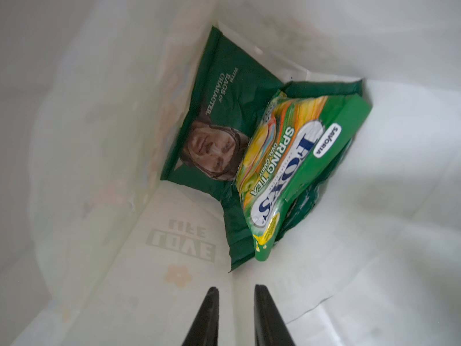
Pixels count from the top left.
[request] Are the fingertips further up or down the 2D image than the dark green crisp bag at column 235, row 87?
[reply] down
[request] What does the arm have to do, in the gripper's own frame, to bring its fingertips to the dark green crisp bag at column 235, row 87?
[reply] 0.6 cm to the left, 7.8 cm up, 20.7 cm forward
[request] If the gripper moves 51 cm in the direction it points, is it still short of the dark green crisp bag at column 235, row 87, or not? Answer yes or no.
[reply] no
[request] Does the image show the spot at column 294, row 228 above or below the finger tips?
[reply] above
